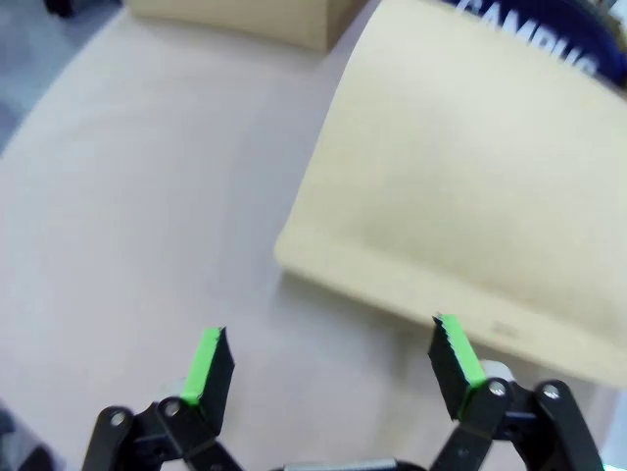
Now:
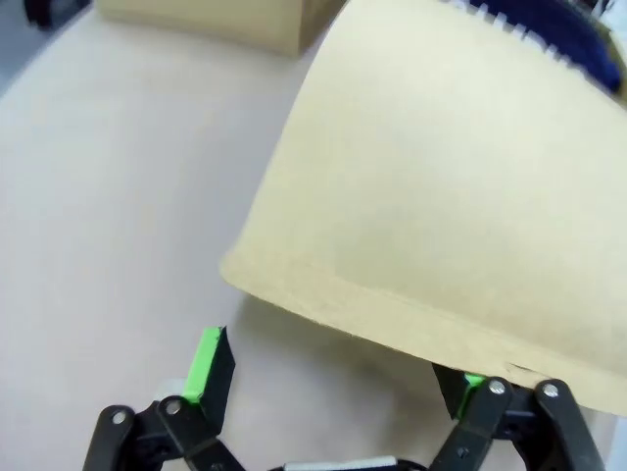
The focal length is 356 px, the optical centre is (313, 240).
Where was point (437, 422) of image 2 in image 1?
hidden
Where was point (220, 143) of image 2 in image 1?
[259, 139]
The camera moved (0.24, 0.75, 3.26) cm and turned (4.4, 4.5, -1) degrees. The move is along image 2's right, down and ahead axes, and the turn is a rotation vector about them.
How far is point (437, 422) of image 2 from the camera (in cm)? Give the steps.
Match in image 1: hidden, so can't triangulate
Depth by eye ~ 17.0 cm
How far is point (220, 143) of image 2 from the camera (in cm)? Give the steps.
Match in image 1: (259, 139)
Lens distortion: small
Without the rotation = (259, 139) rotated by (-4.4, -4.5, 1) degrees = (233, 166)
Disparity in y = 166 - 143 = 23 px
Pixels from centre = 166 - 240 = -74 px
Depth = (focal length * move down - pixels from centre * move ahead) / disparity = (356 * 0.75 - (-74) * 3.26) / 23 = (267 - (-241.24)) / 23 = 508.24 / 23 = 22.1 cm
